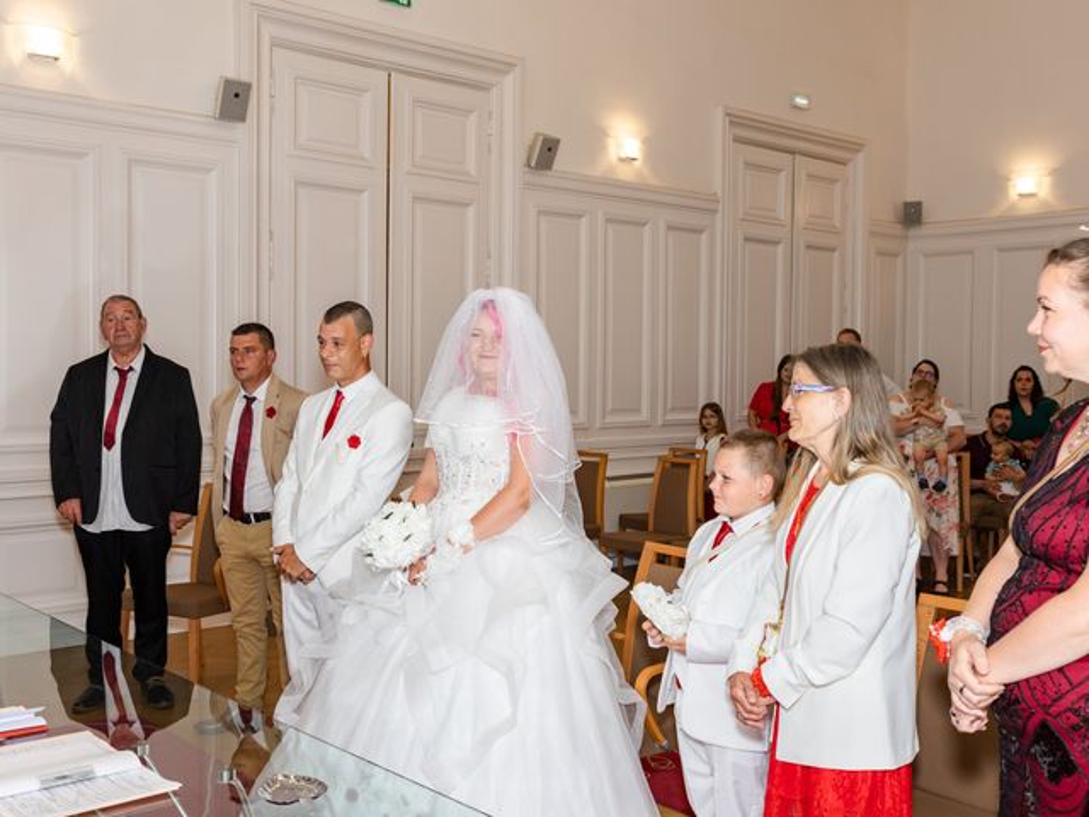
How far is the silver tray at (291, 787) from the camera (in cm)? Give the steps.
Endpoints: (257, 789), (327, 789)
Actual span ~ 12.1 cm
Span in pixels = 327 - 257 = 70 px
Focal length ~ 1170 px
Depth = focal length * actual span / span in pixels = 1170 * 12.1 / 70 = 202.2 cm
